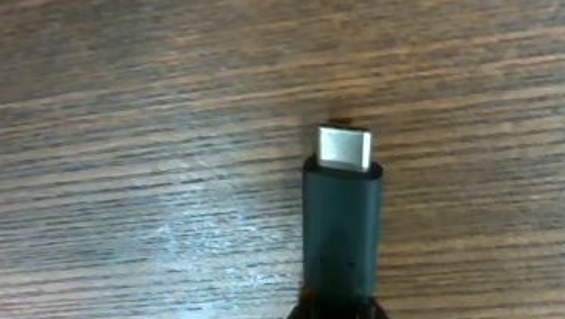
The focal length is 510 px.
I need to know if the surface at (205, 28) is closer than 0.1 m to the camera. Yes.
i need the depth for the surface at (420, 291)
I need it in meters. Roughly 0.090 m.
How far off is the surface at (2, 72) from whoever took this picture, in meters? Roughly 0.085 m.
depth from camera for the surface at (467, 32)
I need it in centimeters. Roughly 6.8 cm.
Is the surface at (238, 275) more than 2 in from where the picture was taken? Yes.
